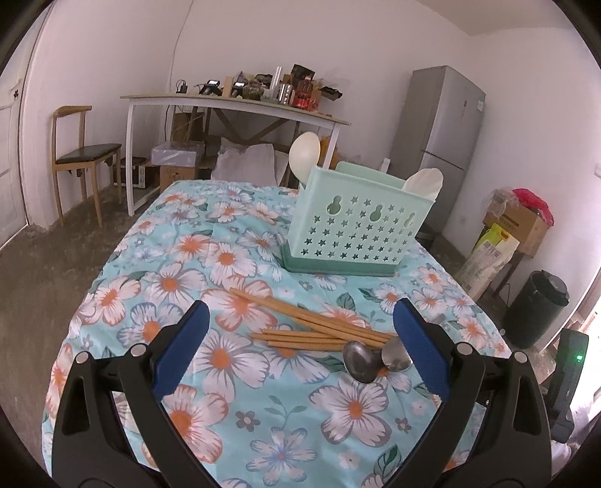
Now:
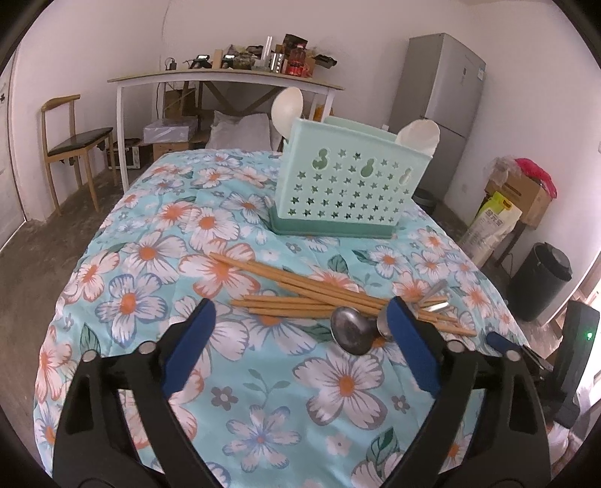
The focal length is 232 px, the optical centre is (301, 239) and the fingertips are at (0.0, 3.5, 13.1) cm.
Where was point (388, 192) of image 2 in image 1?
[393, 234]
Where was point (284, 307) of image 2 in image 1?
[299, 340]
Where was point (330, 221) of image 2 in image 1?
[339, 261]
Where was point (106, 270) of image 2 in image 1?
[128, 296]
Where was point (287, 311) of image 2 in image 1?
[302, 344]
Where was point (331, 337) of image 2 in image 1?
[343, 367]
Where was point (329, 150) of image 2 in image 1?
[343, 197]
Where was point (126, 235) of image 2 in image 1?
[145, 263]
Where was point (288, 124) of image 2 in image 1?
[305, 170]
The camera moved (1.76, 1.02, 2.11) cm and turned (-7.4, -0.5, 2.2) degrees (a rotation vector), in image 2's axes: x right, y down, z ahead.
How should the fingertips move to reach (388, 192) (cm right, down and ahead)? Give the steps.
Match in image 1: (393, 234)
Lens distortion: small
With the camera's turn undone = (393, 234) rotated by (7.4, 0.5, -2.2) degrees = (396, 200)
Disparity in x = 396 − 388 = 8 px, too small to triangulate
Depth ≈ 27.9 cm
Right of the camera ≈ 11.1 cm
Down from the camera ≈ -6.0 cm
From the fingertips = (right, down, depth) − fingertips = (11.1, -6.0, 27.9) − (0.0, 3.5, 13.1) = (11.1, -9.5, 14.8) cm
Between the fingers? no
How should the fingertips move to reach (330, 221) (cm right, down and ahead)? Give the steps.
Match in image 1: (339, 261)
Lens distortion: small
With the camera's turn undone = (339, 261) rotated by (7.4, 0.5, -2.2) degrees = (341, 229)
Disparity in x = 341 − 330 = 11 px
Pixels from centre = 341 − 301 = 40 px
Depth = (focal length × move right − pixels from centre × move ahead) / disparity = (232 × 1.76 − 40 × 2.11) / 11 = (408.32 − 84.4) / 11 = 323.92 / 11 = 29.4 cm
Right of the camera = (x − centre x) × depth / focal length = (330 − 301) × 29.4 / 232 = 3.7 cm
Down from the camera = (y − centre y) × depth / focal length = (221 − 239) × 29.4 / 232 = -2.3 cm
From the fingertips = (right, down, depth) − fingertips = (3.7, -2.3, 29.4) − (0.0, 3.5, 13.1) = (3.7, -5.8, 16.3) cm
Between the fingers? no
